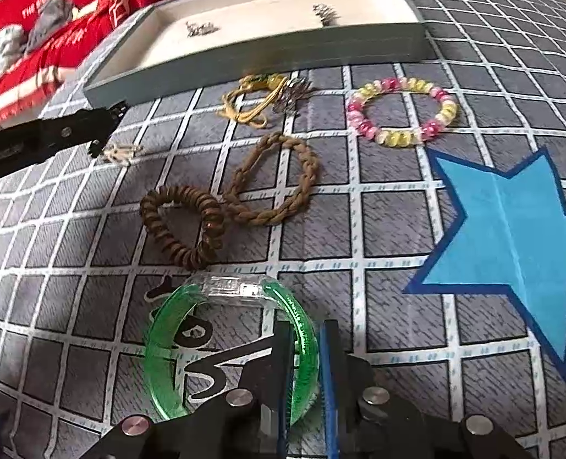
**In terms of distance to the camera, which is greater: the surface at x=75, y=41 or the surface at x=146, y=115?**
The surface at x=75, y=41

**The surface at x=94, y=329 vs the surface at x=127, y=153: is the first one nearer the camera? Return a boolean.**
True

**Need depth of the surface at x=222, y=362 from the camera. Use cm.**
Roughly 13.6 centimeters

**How far does the surface at x=271, y=227 lie from the point of view of this shot in cm?**
Roughly 16.8 centimeters

**camera to the surface at x=187, y=44 distance pls
Use cm.**
Roughly 31.0 centimeters

